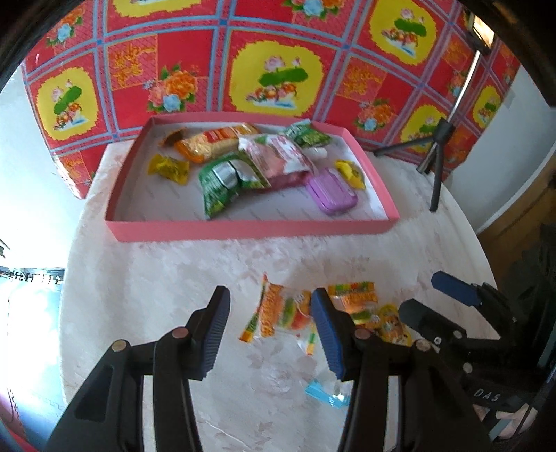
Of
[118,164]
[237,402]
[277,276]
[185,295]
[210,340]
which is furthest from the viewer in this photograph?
[118,164]

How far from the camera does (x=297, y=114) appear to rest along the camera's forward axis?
10.15 inches

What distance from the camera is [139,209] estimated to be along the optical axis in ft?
0.57

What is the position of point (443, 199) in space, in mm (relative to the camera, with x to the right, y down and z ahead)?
(347, -73, 314)

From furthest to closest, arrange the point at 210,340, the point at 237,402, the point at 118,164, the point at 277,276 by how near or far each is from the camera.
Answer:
the point at 118,164 → the point at 277,276 → the point at 237,402 → the point at 210,340

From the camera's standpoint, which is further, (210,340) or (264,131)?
(264,131)

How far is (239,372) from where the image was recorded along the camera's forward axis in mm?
126

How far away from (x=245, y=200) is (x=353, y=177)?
13.3cm

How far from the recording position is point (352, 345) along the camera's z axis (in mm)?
70

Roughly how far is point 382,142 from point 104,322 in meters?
0.45

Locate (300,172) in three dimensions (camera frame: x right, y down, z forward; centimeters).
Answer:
(3.1, -6.4, 20.5)

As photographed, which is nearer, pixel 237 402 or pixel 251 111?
pixel 237 402

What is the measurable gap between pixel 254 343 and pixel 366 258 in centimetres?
13.5

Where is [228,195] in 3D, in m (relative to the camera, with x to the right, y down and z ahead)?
(-0.035, -0.036, 0.179)

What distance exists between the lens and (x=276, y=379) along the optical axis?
0.13 m

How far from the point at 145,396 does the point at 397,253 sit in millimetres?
275

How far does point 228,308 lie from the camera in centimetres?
10.8

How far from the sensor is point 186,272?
0.513 ft

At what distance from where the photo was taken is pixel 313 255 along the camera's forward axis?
188 millimetres

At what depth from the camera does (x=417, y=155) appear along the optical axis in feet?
1.11

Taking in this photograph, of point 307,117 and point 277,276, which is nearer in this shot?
point 277,276

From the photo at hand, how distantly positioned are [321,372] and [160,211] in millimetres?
194

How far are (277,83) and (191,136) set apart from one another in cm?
12.6
